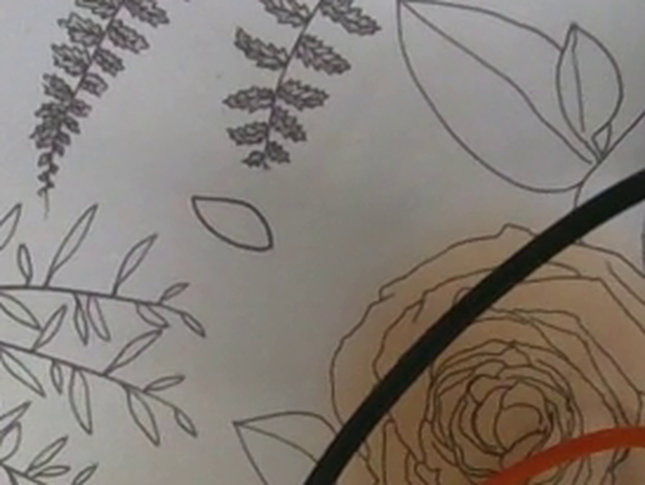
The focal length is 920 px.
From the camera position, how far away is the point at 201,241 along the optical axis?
0.095 m

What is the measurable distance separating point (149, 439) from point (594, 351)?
0.046 meters

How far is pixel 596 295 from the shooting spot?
0.095 metres

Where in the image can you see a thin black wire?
(373, 401)

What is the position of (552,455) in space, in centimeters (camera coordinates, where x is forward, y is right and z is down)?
(9.3, 2.3, 2.1)

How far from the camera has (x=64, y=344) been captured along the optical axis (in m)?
0.093

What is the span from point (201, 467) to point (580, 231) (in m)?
0.044

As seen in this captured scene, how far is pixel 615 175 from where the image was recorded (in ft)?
0.315

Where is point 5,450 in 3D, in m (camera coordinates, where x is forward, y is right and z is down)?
(0.092, -0.033, 0.022)

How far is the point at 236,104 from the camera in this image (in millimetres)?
96

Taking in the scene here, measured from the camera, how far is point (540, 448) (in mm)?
93

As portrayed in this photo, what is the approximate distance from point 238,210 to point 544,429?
0.038 m

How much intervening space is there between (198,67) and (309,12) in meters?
0.013

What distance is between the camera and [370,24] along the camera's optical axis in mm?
97

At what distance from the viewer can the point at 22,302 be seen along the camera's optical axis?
0.308 ft
